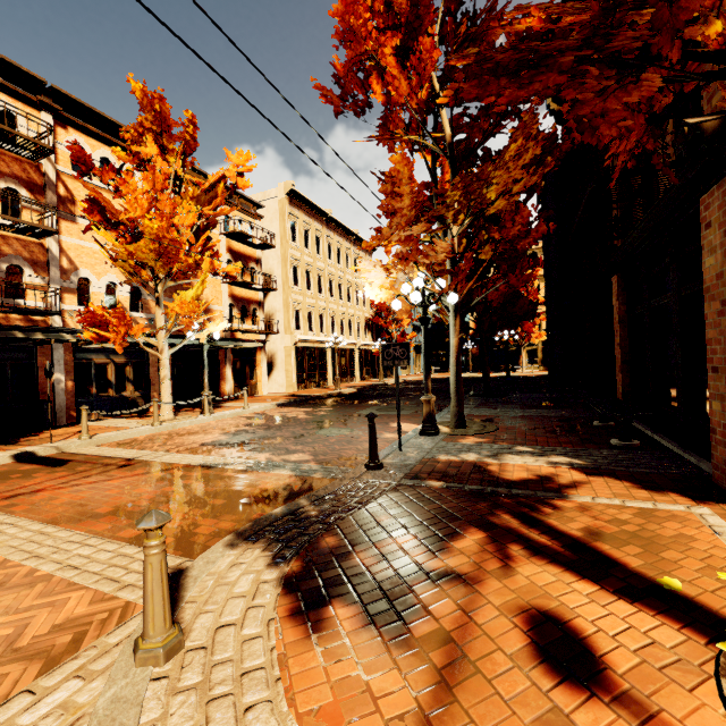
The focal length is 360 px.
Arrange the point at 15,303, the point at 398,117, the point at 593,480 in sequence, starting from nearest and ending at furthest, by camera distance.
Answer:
1. the point at 593,480
2. the point at 398,117
3. the point at 15,303

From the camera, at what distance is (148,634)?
2.22 metres

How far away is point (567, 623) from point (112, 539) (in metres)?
4.34

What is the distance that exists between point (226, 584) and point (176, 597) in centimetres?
36

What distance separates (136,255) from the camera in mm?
10852

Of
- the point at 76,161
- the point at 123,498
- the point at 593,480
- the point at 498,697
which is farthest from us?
the point at 76,161

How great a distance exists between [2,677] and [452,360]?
7.83m

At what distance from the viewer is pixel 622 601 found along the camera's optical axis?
2422 millimetres

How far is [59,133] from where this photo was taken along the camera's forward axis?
13.2 metres

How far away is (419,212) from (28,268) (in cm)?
1335

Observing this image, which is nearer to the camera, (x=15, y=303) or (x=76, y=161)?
(x=76, y=161)

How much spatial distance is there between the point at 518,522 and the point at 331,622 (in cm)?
212

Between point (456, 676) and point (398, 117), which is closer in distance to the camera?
point (456, 676)

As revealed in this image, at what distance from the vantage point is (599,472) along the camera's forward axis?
5.11 metres

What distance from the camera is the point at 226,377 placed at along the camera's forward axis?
1992cm

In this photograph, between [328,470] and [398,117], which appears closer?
[328,470]

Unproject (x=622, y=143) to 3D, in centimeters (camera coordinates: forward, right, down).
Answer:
(339, 242, -205)

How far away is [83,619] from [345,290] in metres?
29.9

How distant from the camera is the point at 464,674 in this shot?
202 cm

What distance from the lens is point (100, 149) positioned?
47.3 feet

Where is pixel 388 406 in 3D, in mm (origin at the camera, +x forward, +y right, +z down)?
(14602, 1027, 1757)

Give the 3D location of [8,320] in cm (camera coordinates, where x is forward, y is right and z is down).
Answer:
(1163, -1136, -136)

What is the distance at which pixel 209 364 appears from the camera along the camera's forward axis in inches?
754
